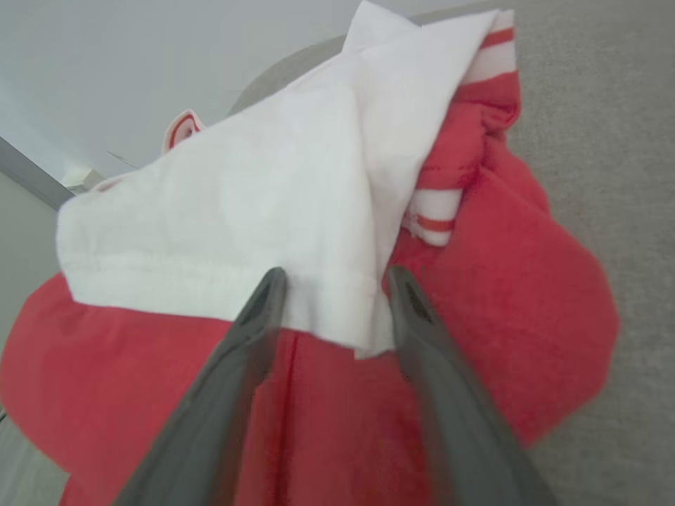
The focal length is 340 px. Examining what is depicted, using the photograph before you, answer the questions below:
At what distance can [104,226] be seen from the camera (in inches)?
5.07

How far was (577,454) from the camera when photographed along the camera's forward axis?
3.26 inches

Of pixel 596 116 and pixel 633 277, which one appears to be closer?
pixel 633 277

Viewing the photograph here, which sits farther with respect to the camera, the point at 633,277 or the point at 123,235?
the point at 123,235

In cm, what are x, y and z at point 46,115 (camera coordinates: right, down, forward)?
(-52.0, -24.7, 58.3)

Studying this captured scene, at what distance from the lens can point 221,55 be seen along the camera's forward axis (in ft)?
1.477

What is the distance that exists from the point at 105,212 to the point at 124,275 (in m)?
0.026

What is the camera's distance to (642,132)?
13.2 cm

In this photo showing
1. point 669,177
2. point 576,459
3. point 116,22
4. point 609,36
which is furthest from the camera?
point 116,22

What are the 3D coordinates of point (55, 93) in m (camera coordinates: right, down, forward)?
(-0.466, -0.265, 0.542)

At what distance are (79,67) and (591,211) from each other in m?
0.667

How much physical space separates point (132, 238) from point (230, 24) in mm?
403

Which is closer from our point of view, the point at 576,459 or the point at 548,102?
the point at 576,459

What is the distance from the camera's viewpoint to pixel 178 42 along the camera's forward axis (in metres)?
0.446

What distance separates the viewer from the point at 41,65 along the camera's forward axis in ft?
1.657

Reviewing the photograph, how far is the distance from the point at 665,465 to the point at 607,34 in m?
0.213

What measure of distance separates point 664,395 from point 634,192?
7.1 cm

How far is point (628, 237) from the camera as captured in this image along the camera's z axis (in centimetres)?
10.9

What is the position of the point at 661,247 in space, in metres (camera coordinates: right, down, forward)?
(0.102, -0.002, 0.104)

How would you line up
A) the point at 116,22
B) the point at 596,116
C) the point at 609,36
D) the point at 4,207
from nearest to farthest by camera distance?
the point at 596,116 → the point at 609,36 → the point at 116,22 → the point at 4,207

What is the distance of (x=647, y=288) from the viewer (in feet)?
0.324

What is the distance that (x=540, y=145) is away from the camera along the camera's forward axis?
5.65 inches

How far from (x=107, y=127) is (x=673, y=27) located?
718 mm
